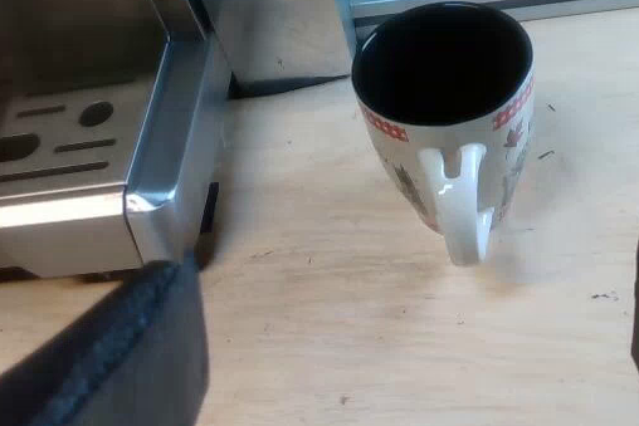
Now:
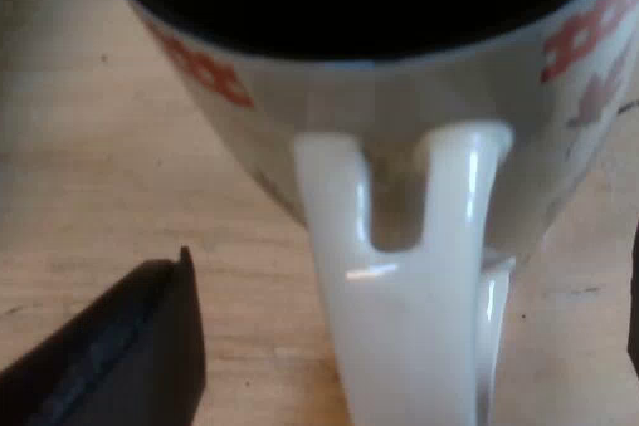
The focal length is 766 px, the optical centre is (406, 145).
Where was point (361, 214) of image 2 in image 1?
[441, 171]
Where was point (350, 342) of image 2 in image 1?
[440, 207]
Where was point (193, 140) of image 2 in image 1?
[340, 177]
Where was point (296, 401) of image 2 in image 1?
[404, 279]
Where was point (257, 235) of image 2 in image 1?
[377, 217]
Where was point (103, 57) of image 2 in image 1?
[288, 141]
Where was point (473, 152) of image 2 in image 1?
[474, 152]
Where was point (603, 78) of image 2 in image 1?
[514, 131]
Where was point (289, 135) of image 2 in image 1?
[418, 149]
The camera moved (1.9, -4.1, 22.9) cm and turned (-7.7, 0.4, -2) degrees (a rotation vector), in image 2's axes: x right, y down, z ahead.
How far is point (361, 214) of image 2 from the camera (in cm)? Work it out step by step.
In image 1: (441, 171)
Lens distortion: small
Corrected for the turn = (441, 171) rotated by (7.7, -0.4, 2) degrees = (437, 69)
Shift in y = 69 - 214 = -145 px
Pixels from centre = 69 - 145 = -76 px
Depth = (focal length · move down - pixels from centre · move ahead) / shift = (766 · (-4.1) - (-76) · 22.9) / (-145) = (-3140.6 - (-1740.4)) / (-145) = -1400.2 / (-145) = 9.7 cm
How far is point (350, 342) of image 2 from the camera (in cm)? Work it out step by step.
In image 1: (440, 207)
Lens distortion: small
Corrected for the turn = (440, 207) rotated by (7.7, -0.4, 2) degrees = (434, 105)
Shift in y = 105 - 342 = -237 px
Pixels from centre = 105 - 145 = -40 px
Depth = (focal length · move down - pixels from centre · move ahead) / shift = (766 · (-4.1) - (-40) · 22.9) / (-237) = (-3140.6 - (-916)) / (-237) = -2224.6 / (-237) = 9.4 cm
